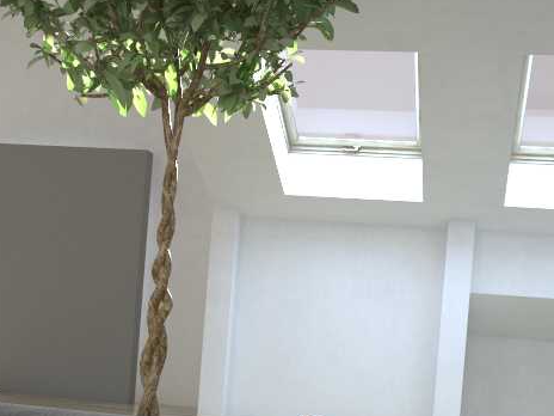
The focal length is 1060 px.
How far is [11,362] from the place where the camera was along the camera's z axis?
30.9ft

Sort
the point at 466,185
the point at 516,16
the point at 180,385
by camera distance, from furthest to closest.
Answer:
the point at 180,385
the point at 466,185
the point at 516,16

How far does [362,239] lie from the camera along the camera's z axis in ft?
27.7

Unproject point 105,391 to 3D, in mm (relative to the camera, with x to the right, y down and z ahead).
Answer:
(-1518, 1618, 9229)

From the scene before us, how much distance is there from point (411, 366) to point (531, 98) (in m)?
2.27

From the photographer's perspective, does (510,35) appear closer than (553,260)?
Yes

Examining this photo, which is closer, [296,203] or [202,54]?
[202,54]

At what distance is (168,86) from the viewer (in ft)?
7.47

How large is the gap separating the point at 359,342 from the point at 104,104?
3359mm

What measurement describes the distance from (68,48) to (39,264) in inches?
292

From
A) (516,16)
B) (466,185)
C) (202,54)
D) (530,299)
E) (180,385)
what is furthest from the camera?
(180,385)

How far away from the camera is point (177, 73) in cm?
251

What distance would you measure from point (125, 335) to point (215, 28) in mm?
7212

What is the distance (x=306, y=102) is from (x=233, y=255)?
144 centimetres

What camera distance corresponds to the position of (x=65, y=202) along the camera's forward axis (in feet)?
31.1

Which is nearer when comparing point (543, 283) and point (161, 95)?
point (161, 95)

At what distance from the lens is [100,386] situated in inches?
364

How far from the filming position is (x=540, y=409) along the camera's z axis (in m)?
8.87

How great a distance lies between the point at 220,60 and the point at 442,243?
5910mm

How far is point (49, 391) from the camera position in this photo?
367 inches

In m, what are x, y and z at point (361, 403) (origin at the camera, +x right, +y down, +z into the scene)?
(0.67, 1.54, 8.30)

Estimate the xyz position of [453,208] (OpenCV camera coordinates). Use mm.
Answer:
(1315, 12, 8034)

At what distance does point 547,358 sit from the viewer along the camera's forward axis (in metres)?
8.91
